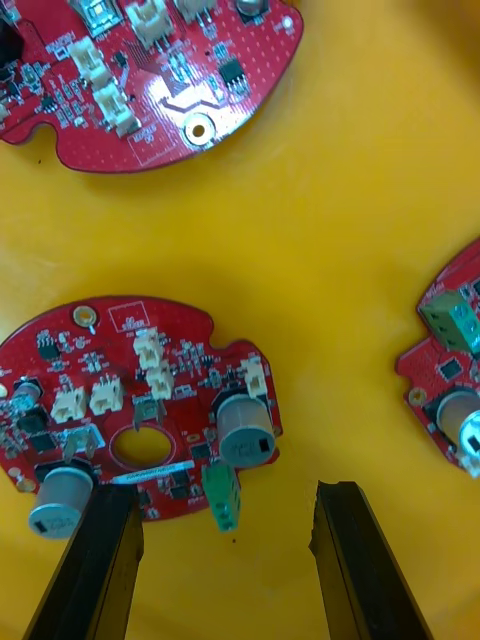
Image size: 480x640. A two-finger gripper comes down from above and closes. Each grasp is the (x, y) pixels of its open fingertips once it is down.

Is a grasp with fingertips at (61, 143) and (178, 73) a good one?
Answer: Yes

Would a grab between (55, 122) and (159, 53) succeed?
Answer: Yes

